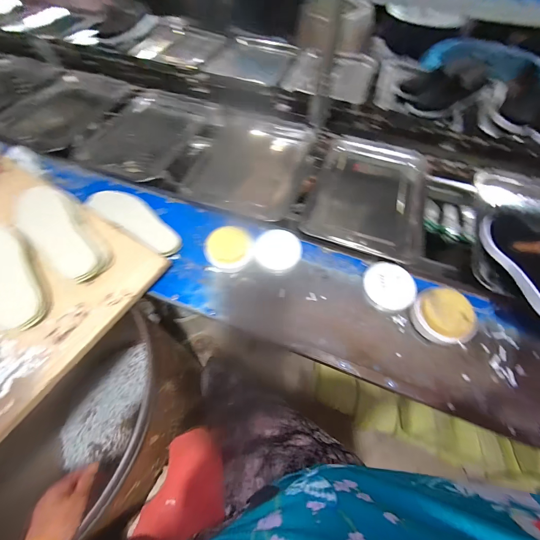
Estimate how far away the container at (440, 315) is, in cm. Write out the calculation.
Opposite edges: (409, 315), (476, 315)
Physical span ≈ 12.9 cm
Span in the image = 476 − 409 = 67 px
Focal length ≈ 250 px
Depth = focal length × physical span / span in the image = 250 × 12.9 / 67 = 48.1 cm
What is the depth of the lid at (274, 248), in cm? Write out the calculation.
Opposite edges: (253, 251), (302, 251)
Physical span ≈ 11.0 cm
Span in the image = 302 − 253 = 49 px
Depth = focal length × physical span / span in the image = 250 × 11.0 / 49 = 56.1 cm
